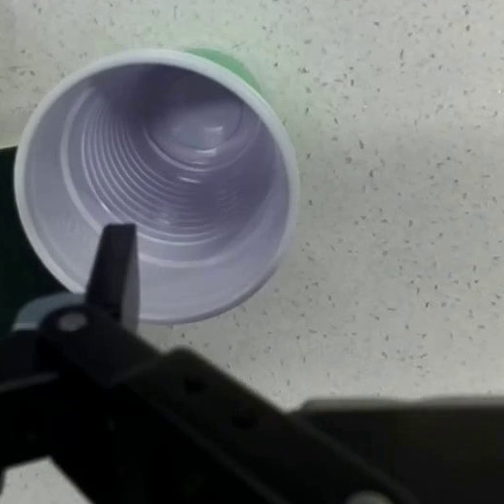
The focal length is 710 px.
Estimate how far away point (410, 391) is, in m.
0.379
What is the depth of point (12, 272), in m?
0.366
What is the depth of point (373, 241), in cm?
35.7
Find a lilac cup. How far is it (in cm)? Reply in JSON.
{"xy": [198, 211], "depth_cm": 27.9}
